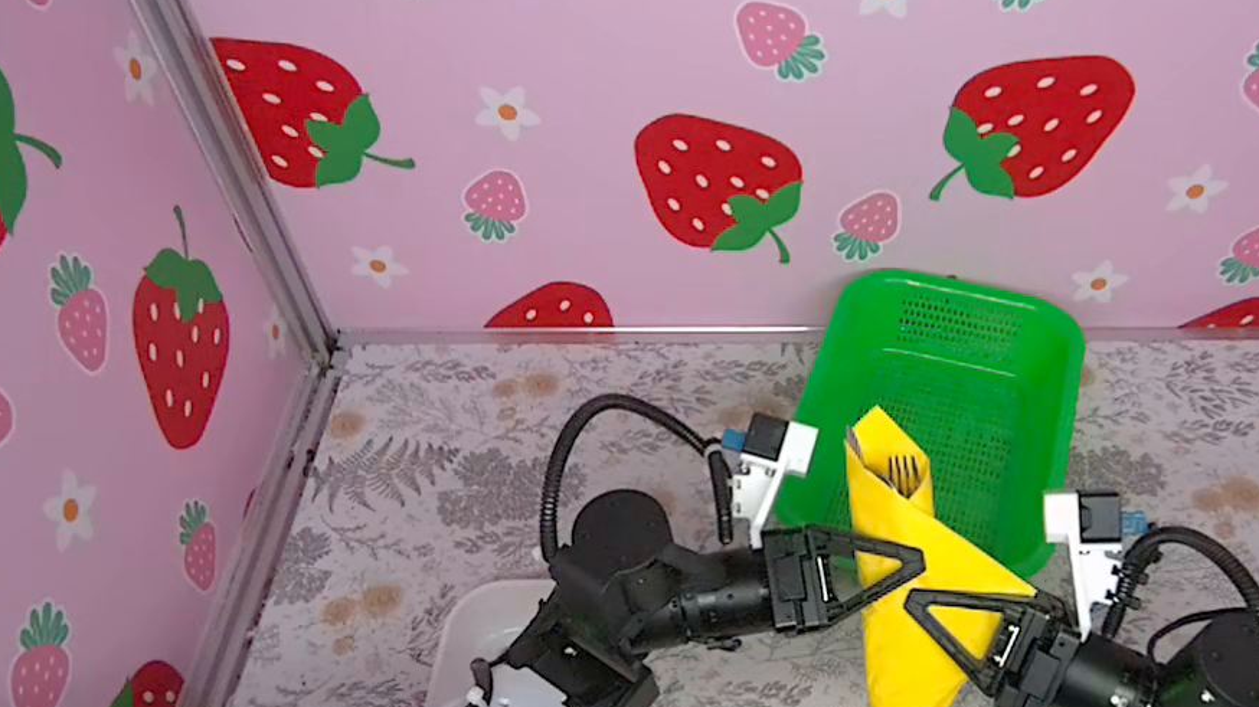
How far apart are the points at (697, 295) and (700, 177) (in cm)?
15.1
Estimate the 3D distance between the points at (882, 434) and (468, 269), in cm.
67.8
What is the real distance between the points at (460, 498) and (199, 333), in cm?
29.9
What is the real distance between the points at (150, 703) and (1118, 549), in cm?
84.2
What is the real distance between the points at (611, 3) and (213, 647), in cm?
73.3
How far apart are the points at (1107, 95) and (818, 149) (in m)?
0.292
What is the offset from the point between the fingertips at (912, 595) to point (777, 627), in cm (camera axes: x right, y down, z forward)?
-8.9, 1.1, -5.1
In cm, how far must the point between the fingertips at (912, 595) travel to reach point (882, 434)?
11.0
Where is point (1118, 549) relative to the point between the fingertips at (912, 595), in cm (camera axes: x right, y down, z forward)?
12.5, -3.3, -2.9
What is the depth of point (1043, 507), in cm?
65.7
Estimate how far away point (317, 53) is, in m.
1.016
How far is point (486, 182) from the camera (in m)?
1.122
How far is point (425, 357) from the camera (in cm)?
122.5
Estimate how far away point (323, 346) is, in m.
1.253
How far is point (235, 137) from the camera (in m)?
1.047
